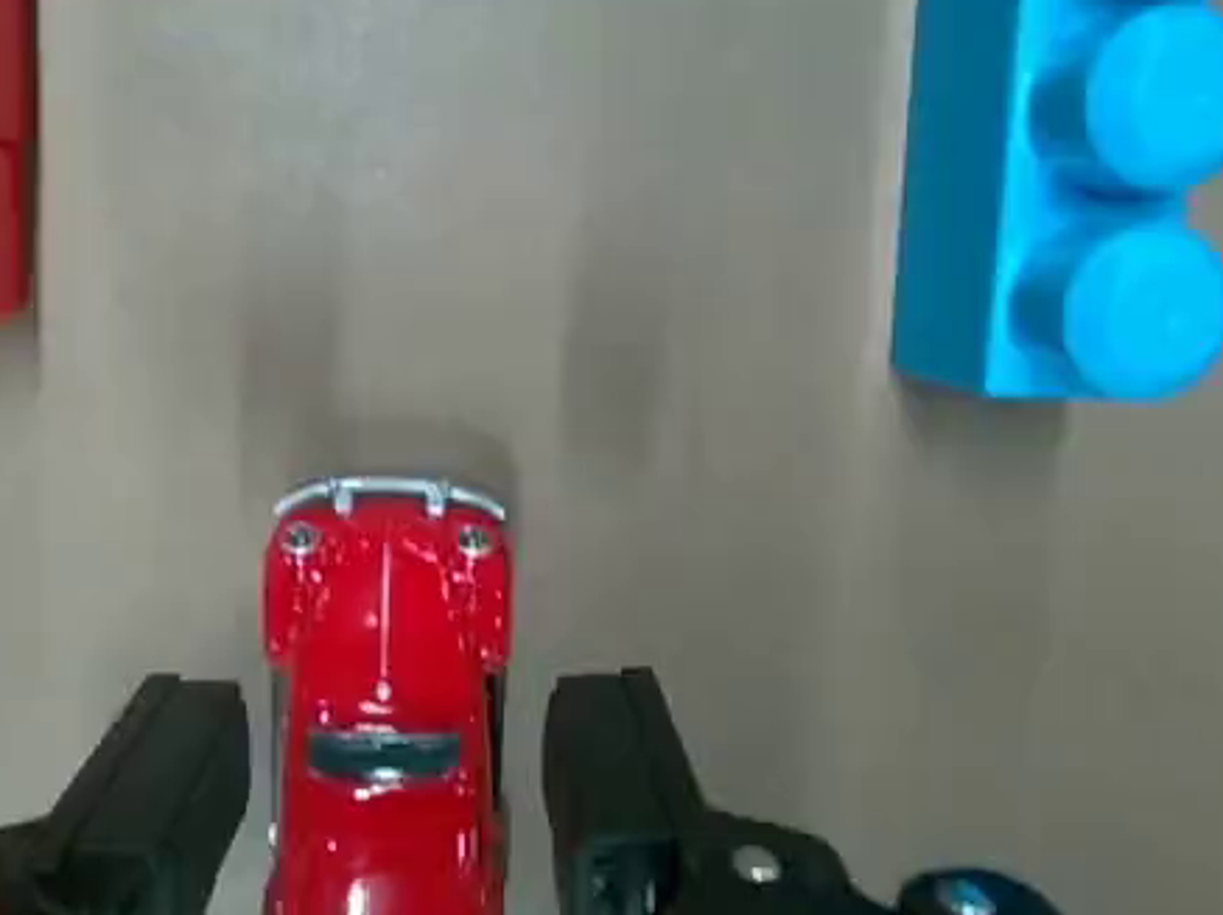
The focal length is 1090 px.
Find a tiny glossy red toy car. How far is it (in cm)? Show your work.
Position in the image: (387, 572)
Edges: (272, 755), (499, 755)
Apparent size = 499 - 272 = 227 px
Actual size: about 3.5 cm
Distance from the camera = focal length * actual size / apparent size = 1090 * 3.5 / 227 = 16.8 cm
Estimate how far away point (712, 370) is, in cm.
21.5
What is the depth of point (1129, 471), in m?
0.221
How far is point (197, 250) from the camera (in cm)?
20.8
